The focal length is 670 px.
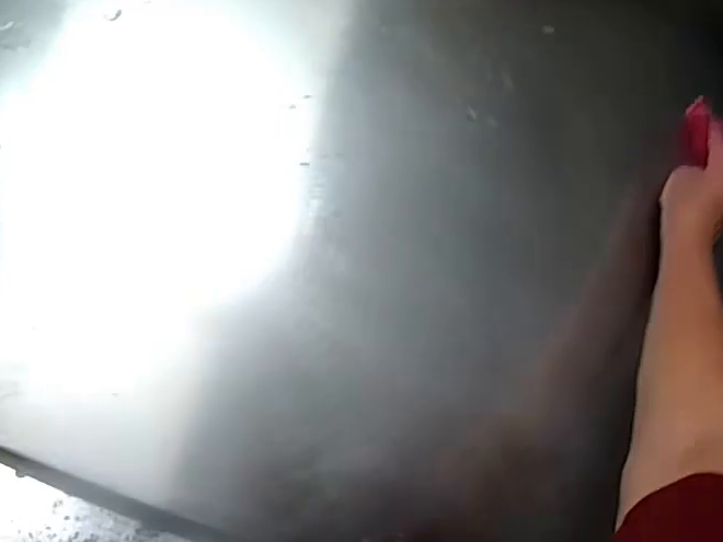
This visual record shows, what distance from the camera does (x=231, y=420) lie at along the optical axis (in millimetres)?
481

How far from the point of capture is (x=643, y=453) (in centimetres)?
39.5

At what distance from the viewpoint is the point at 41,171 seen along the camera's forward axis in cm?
48.1

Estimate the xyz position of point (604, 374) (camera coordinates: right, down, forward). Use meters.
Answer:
(0.215, 0.085, 0.558)

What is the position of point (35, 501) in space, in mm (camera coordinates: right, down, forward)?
(-301, 215, 549)

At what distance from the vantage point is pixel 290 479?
48.6cm

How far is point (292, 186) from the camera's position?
0.512 metres

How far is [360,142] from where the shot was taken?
20.94 inches

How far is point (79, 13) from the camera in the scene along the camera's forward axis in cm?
51.3

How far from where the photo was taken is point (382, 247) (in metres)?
0.525

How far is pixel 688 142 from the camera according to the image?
1.906 feet
